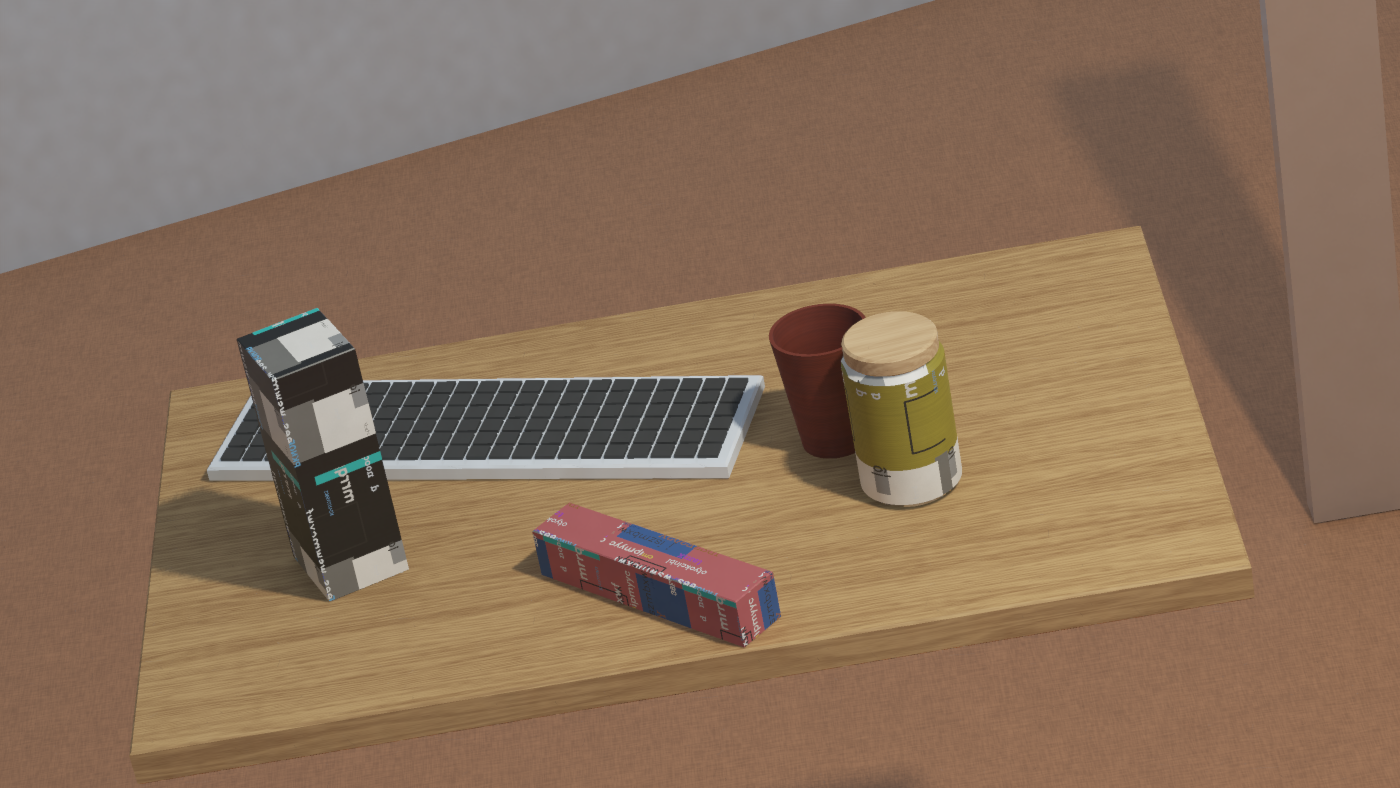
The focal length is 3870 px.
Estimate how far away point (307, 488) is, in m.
2.89
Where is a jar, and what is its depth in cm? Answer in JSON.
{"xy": [900, 409], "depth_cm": 286.8}
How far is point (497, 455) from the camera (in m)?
3.05
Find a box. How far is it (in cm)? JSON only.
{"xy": [323, 453], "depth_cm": 288.0}
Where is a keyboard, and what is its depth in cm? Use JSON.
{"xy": [538, 429], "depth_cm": 306.9}
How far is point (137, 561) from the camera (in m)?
4.81
